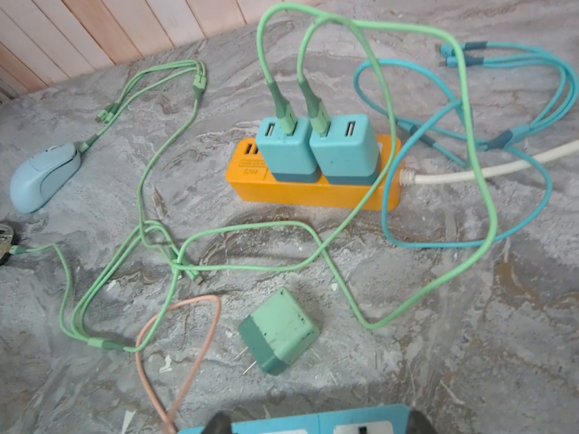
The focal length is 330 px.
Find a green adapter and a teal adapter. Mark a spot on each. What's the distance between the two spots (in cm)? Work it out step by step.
Green adapter: at (278, 330), depth ~ 23.3 cm
Teal adapter: at (347, 152), depth ~ 22.5 cm
Difference in the image plane ~ 12.5 cm
Depth difference = 23.3 - 22.5 = 0.8 cm
Straight-line distance = sqrt(difference in the image plane**2 + depth difference**2) = sqrt(12.5**2 + 0.8**2) = 12.5 cm
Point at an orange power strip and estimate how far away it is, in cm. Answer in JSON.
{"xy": [248, 176], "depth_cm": 30.3}
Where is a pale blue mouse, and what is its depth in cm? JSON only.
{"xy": [42, 174], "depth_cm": 43.6}
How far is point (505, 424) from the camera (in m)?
0.19
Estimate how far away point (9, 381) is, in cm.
33.4
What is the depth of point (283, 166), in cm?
26.1
